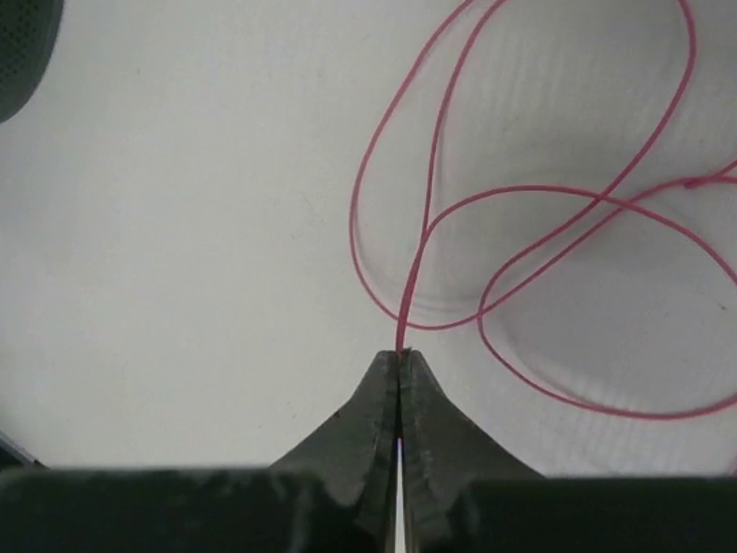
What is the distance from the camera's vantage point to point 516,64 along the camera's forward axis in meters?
0.148

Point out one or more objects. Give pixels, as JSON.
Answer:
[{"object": "cables", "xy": [608, 203]}]

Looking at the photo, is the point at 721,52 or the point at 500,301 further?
the point at 500,301

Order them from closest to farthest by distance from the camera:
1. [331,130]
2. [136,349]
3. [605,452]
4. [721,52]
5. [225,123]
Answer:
1. [721,52]
2. [605,452]
3. [331,130]
4. [225,123]
5. [136,349]

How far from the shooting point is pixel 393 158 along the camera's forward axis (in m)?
0.174

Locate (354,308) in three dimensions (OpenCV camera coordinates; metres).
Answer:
(-0.005, 0.010, 0.196)

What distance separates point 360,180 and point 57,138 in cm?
15.4

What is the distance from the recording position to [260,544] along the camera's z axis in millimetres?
29

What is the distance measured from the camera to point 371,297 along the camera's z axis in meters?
0.191

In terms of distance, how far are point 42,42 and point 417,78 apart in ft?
0.555

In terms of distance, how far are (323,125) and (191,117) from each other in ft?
0.191

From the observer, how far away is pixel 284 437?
23.2 cm

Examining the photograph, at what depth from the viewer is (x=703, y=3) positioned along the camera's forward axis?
0.405ft

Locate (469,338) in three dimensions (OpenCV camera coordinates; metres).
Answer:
(0.031, 0.019, 0.176)

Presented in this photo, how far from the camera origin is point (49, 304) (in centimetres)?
29.7

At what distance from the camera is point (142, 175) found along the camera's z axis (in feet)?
0.772

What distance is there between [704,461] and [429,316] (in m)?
0.086

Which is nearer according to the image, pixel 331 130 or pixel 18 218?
pixel 331 130
